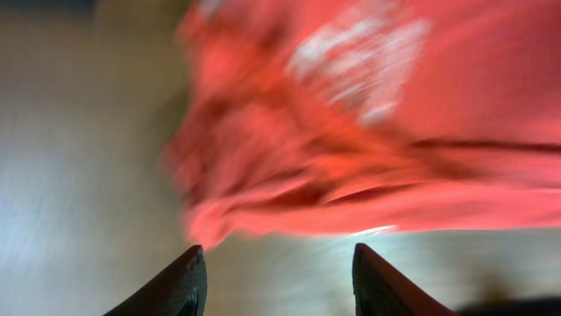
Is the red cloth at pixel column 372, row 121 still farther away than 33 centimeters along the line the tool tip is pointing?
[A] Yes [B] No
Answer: B
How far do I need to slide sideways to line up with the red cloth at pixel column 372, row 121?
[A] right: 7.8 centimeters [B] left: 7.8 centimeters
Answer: A
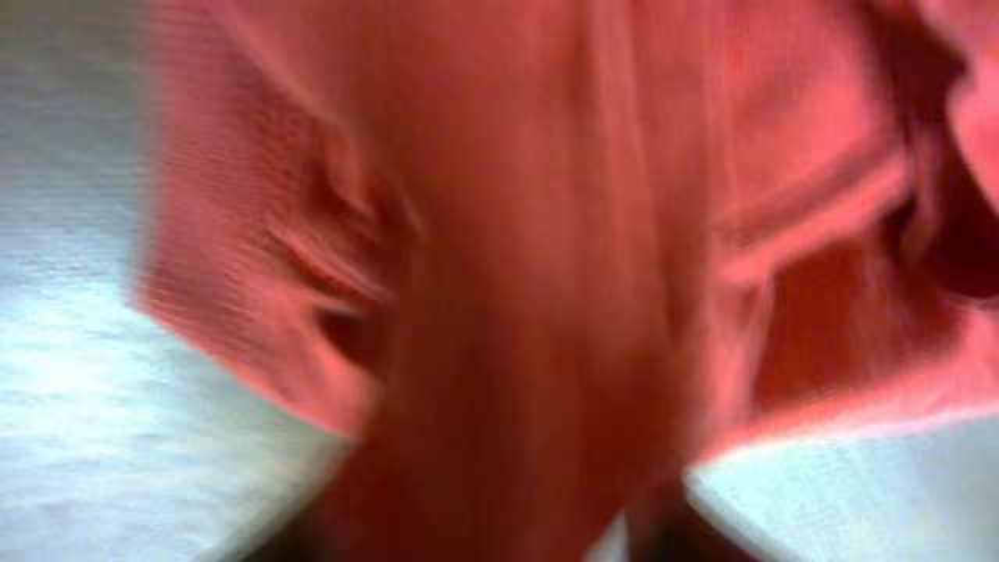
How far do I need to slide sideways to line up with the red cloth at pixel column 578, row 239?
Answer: Right: 1.3 centimeters
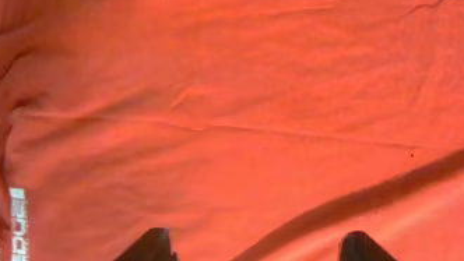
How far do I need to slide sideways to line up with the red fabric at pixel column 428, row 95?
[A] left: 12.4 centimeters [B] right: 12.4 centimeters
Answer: B
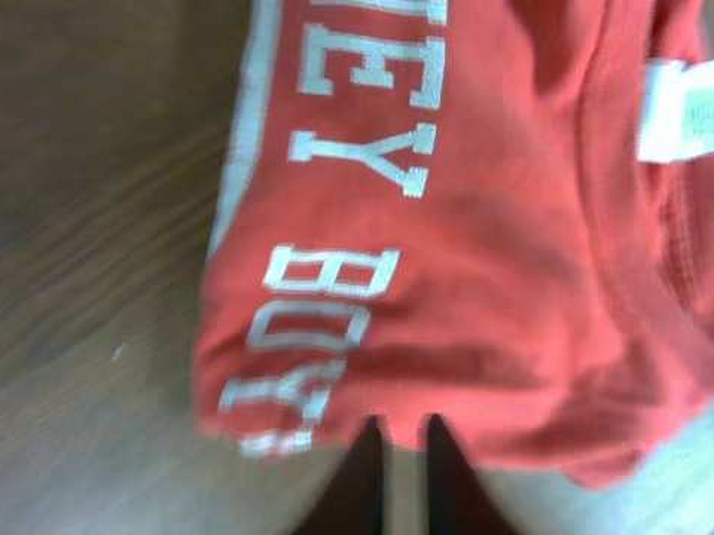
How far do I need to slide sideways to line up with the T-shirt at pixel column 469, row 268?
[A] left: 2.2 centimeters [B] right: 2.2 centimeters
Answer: B
